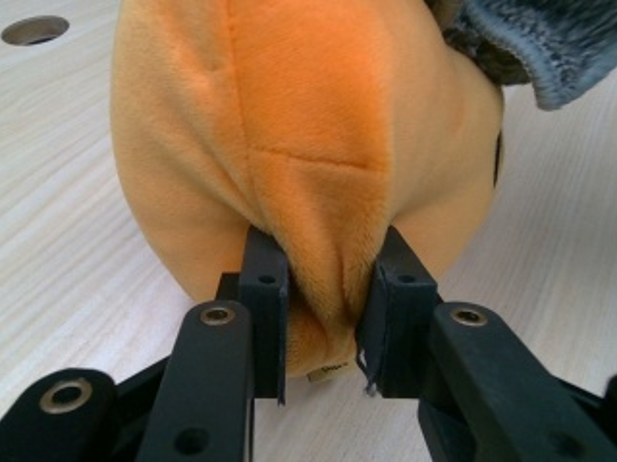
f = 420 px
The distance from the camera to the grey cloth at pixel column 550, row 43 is 114 millimeters.
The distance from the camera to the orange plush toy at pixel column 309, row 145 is 75 millimeters.
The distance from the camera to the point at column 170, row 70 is 74 millimeters.
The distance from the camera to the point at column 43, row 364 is 147 millimeters.
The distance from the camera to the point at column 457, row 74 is 115 millimeters.
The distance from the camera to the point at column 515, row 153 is 235 millimeters.
